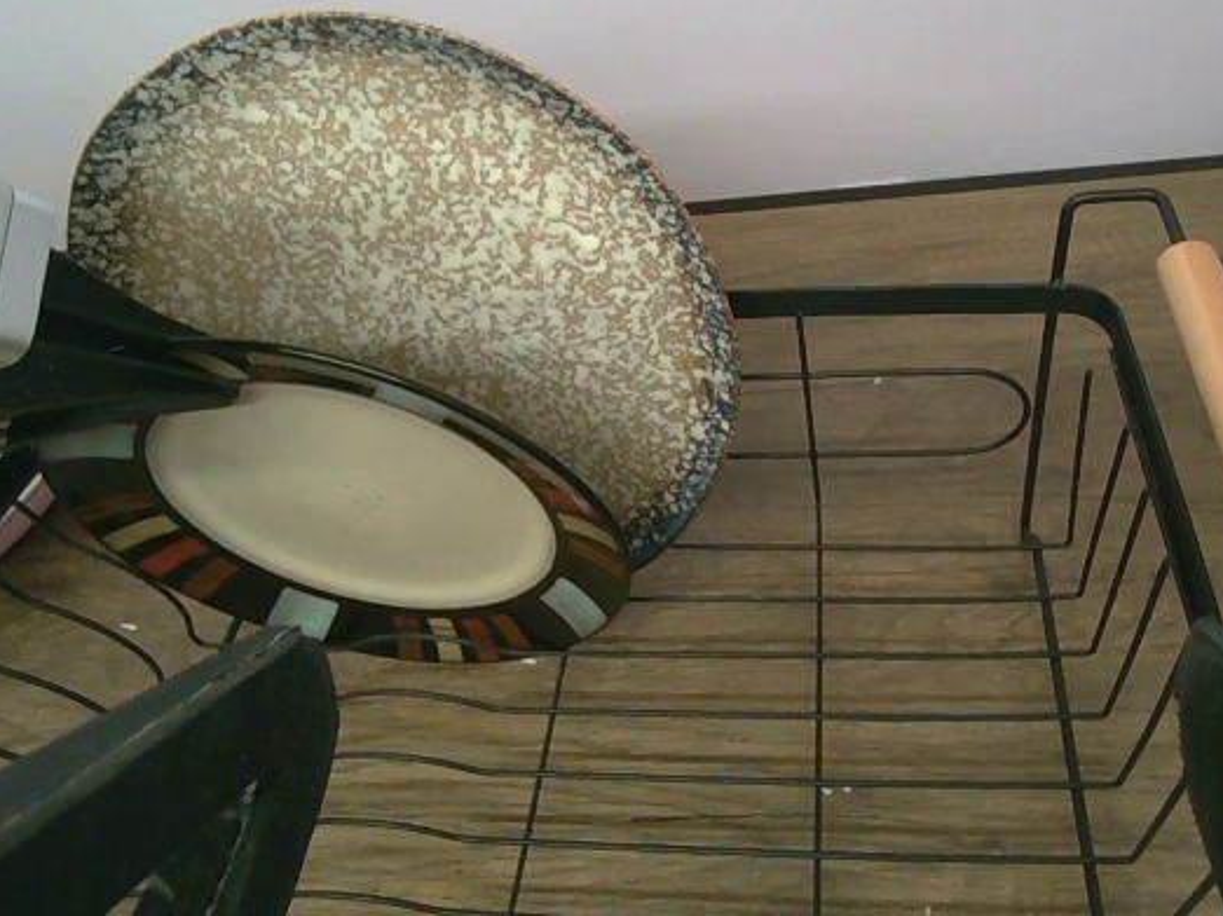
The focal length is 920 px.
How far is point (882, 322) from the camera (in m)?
0.554
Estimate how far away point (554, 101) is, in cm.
31.0
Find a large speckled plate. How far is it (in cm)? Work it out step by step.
Location: (359, 188)
Edge pixels: (139, 82), (733, 396)
Apparent size = √((733 - 139)² + (396 - 82)²) = 672 px
Physical size ≈ 24.0 cm
Depth = focal length × physical size / apparent size = 920 × 24.0 / 672 = 32.9 cm
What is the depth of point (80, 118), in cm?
63.8
